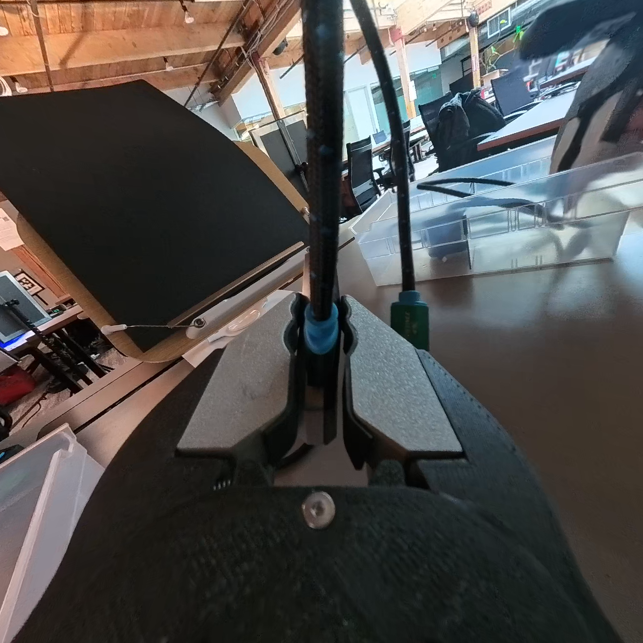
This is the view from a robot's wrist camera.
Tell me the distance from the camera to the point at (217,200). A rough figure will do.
about 0.38 metres
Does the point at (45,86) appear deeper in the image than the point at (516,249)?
yes
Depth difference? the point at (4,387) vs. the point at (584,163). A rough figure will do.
about 2.71 metres
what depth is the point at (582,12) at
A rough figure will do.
about 0.24 metres
